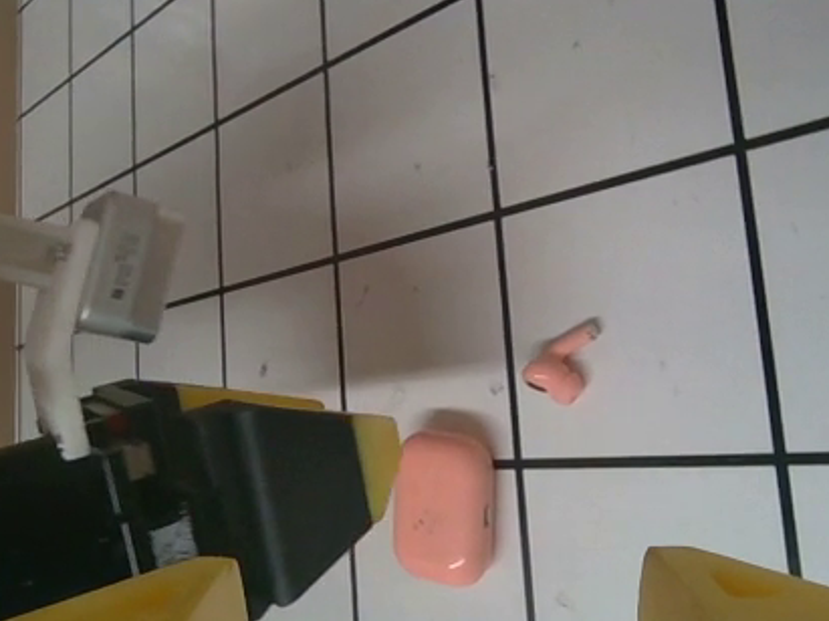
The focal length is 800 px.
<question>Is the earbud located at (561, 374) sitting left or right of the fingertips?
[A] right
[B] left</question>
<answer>[A] right</answer>
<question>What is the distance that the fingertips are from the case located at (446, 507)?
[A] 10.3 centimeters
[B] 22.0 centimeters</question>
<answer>[B] 22.0 centimeters</answer>
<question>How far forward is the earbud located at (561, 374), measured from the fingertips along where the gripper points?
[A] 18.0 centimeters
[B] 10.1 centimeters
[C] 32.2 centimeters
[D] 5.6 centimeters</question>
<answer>[A] 18.0 centimeters</answer>
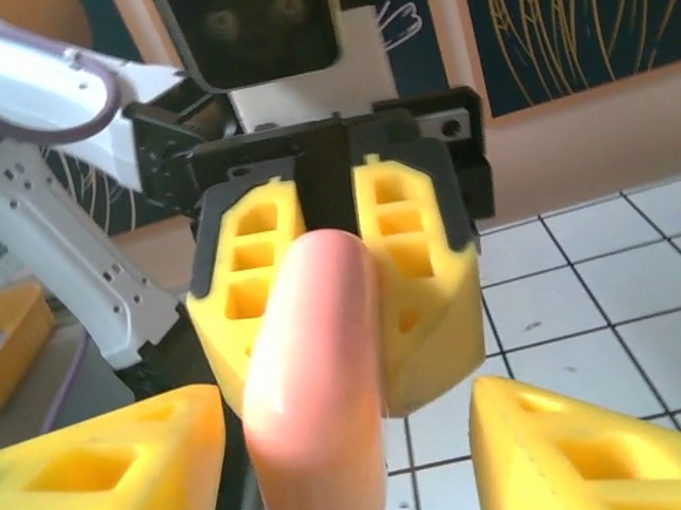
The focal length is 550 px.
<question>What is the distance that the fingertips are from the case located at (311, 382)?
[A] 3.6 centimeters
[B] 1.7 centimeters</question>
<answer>[B] 1.7 centimeters</answer>
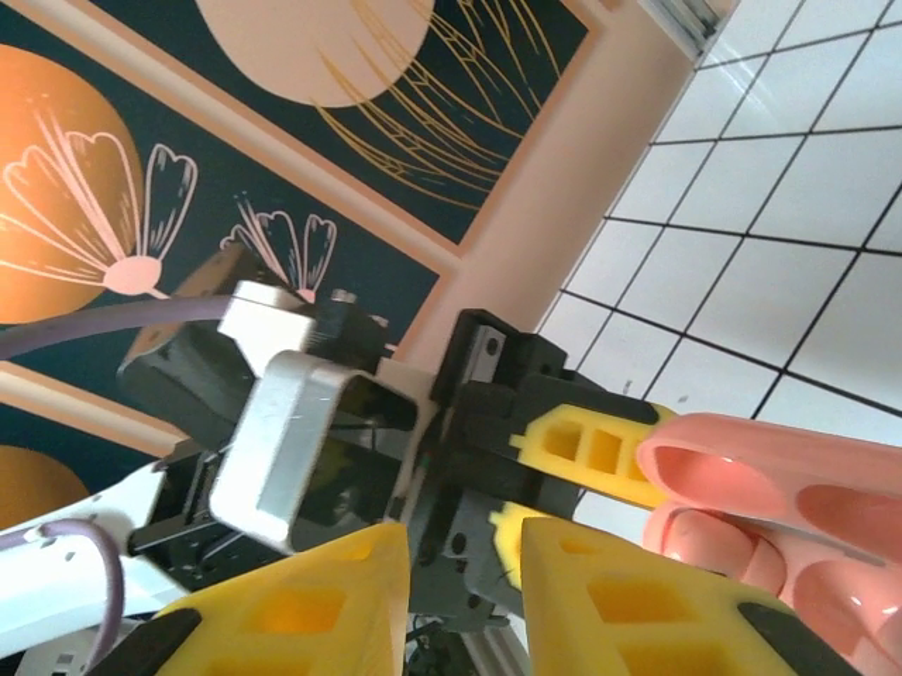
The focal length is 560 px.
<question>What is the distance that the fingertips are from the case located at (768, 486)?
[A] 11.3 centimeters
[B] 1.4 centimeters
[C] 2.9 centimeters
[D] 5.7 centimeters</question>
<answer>[D] 5.7 centimeters</answer>
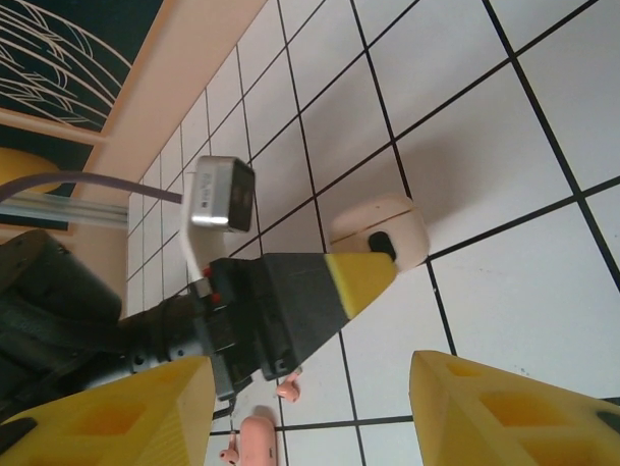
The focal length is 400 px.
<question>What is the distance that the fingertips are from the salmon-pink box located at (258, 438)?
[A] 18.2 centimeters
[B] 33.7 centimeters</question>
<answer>[B] 33.7 centimeters</answer>
